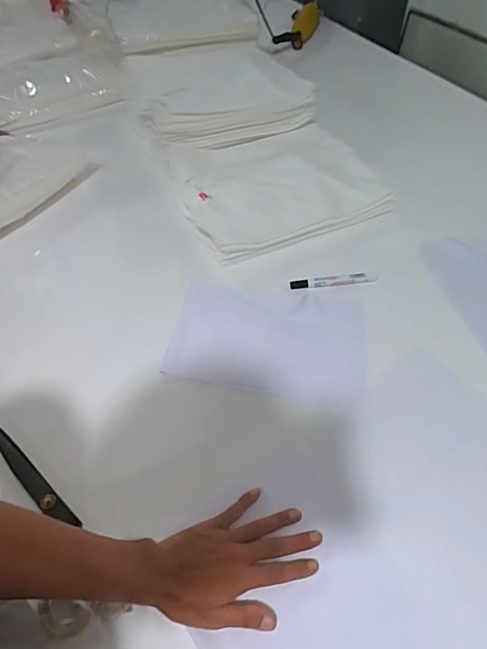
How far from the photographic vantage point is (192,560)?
18.21 inches

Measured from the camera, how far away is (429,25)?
1.28 meters

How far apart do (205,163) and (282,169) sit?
152 mm

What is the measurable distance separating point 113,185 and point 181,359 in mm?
408

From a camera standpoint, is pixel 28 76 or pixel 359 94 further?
pixel 28 76

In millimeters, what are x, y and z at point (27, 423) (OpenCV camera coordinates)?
(-289, 132, 611)

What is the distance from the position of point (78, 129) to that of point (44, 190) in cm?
30.3

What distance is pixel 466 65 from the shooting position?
134.6 centimetres

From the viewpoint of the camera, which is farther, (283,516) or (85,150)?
(85,150)

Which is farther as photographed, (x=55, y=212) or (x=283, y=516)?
(x=55, y=212)

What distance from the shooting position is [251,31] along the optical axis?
3.674 ft

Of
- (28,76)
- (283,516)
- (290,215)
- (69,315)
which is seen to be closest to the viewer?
(283,516)

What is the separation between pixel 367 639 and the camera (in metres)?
0.46

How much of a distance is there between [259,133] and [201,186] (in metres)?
0.19

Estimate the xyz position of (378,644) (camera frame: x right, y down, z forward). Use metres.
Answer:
(0.134, 0.318, 0.454)

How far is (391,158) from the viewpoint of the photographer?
86.8 cm

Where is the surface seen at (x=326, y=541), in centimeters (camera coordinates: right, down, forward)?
(9.3, 24.3, 51.2)

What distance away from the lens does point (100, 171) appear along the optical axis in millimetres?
925

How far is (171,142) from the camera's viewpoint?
88.4 centimetres

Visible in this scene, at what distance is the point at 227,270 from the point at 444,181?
0.45 m

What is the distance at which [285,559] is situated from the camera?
50.2cm

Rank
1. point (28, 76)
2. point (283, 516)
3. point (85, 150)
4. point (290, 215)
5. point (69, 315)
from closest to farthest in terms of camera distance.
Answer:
1. point (283, 516)
2. point (290, 215)
3. point (69, 315)
4. point (85, 150)
5. point (28, 76)

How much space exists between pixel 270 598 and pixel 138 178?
77.9cm
